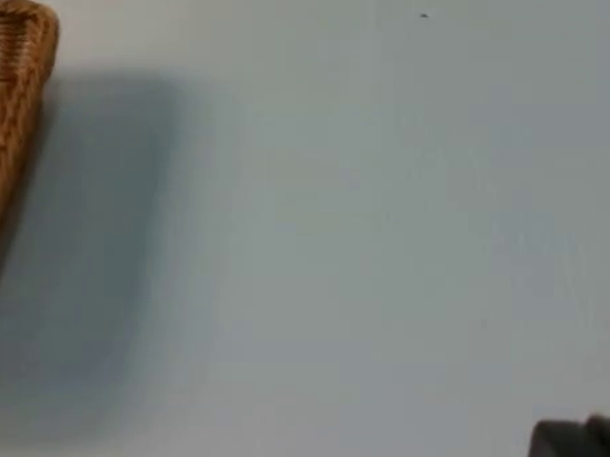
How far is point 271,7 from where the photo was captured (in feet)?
2.250

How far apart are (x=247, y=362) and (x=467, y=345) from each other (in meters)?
0.122

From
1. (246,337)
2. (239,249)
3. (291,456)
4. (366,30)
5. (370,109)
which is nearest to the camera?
(291,456)

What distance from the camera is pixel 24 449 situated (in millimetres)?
412

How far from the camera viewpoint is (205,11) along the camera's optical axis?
0.684m

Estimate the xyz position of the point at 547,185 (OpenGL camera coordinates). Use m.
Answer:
(0.157, 0.028, -0.539)

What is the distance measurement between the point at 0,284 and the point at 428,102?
32.0cm

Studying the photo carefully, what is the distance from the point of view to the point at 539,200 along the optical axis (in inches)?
20.84

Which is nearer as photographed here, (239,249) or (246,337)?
(246,337)

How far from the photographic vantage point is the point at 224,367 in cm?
44.5

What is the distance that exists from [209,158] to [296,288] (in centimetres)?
13.0

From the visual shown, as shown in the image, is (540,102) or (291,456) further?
(540,102)

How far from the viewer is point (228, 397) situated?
1.419ft

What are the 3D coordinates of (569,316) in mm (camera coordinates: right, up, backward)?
(148, -50, -467)

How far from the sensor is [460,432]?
41.8 centimetres

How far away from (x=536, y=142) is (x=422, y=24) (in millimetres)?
157

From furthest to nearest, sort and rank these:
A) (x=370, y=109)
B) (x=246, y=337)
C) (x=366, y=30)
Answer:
(x=366, y=30) → (x=370, y=109) → (x=246, y=337)

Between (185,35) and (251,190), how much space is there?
188 millimetres

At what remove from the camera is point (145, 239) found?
51.1 cm

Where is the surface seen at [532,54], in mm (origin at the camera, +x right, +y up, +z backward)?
(172, 132, -635)

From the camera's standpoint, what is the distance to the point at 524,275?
1.600 feet

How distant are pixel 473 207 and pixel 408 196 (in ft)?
0.137

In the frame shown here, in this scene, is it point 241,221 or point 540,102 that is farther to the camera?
point 540,102
